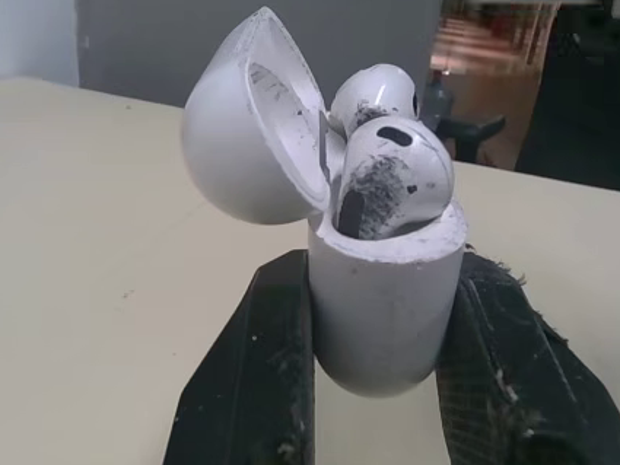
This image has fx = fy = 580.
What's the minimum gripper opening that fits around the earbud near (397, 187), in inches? Approximately 0.5 in.
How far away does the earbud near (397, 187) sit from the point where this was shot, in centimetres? Depth: 6.8 cm.
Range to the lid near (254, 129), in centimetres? 6.3 cm, roughly.
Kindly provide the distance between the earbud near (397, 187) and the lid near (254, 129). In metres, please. Around 0.018 m.
